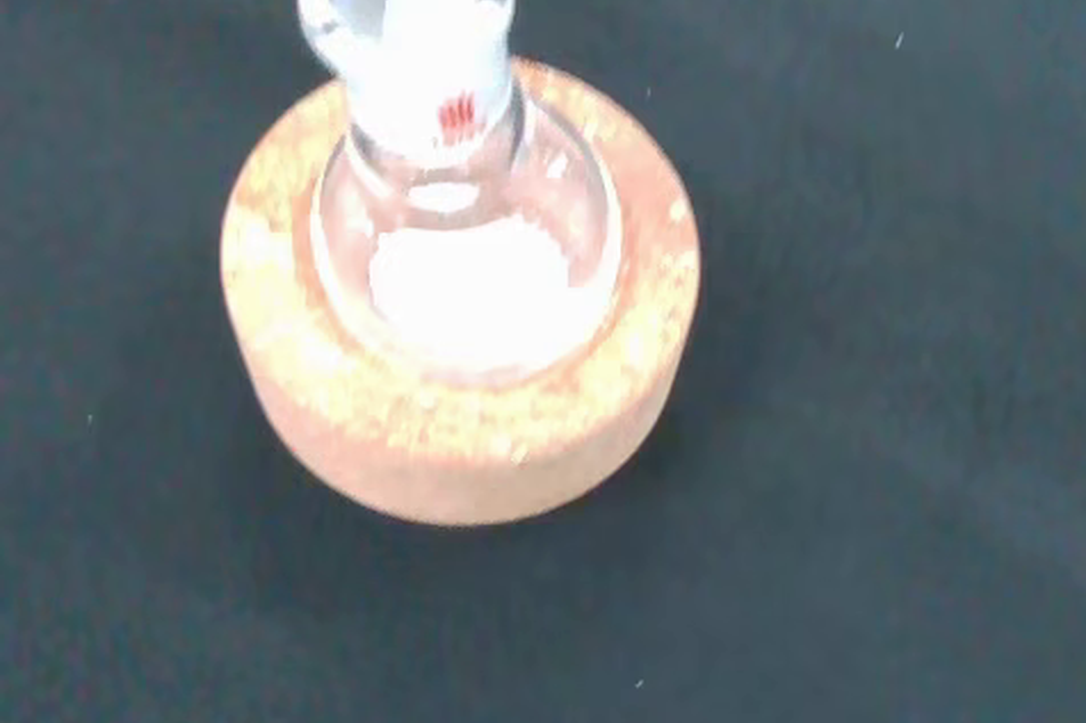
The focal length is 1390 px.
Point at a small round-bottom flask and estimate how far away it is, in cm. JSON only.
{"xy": [464, 222], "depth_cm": 21.6}
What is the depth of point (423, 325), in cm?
22.5
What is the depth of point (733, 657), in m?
0.25
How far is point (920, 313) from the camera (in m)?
0.28
